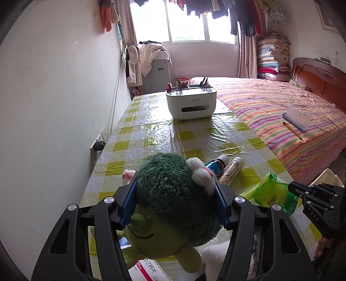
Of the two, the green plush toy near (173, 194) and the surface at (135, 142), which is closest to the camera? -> green plush toy near (173, 194)
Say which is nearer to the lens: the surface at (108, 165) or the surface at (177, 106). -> surface at (108, 165)
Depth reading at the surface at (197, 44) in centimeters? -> 214.1
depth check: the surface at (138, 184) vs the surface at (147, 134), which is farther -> surface at (147, 134)
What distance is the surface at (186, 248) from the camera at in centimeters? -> 7.6
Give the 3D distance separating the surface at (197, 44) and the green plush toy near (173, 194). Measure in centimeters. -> 290.2
